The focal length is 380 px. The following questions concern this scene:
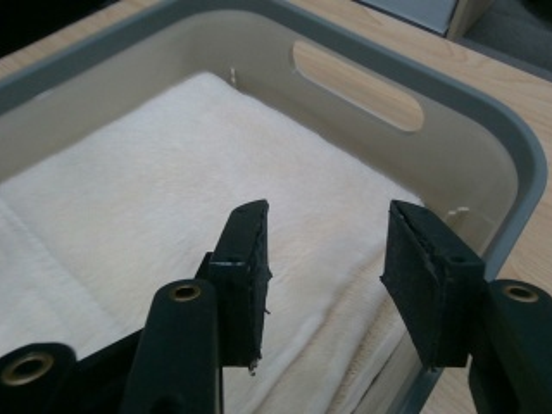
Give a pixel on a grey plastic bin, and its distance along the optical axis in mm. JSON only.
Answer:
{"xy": [525, 164], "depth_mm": 133}

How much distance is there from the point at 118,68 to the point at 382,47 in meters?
0.128

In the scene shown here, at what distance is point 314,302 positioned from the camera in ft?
0.522

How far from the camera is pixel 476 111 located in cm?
14.8

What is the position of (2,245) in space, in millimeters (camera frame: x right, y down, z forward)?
(-97, 14, 137)

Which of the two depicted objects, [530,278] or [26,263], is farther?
[530,278]

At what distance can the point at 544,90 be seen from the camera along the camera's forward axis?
0.922ft

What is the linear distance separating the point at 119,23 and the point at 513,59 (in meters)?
1.423

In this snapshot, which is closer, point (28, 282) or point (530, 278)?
point (28, 282)

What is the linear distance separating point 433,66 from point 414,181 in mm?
159

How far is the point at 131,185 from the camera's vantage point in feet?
0.522

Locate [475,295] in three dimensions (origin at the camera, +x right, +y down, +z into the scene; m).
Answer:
(0.038, 0.017, 0.070)

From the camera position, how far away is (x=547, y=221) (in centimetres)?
21.5

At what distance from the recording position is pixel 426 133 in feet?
0.559

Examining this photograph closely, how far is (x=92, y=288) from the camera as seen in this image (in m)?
0.135

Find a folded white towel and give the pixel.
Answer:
[145, 214]

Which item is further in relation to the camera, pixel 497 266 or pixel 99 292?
pixel 99 292

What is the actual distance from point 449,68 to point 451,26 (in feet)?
3.591

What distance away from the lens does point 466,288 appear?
0.228 feet
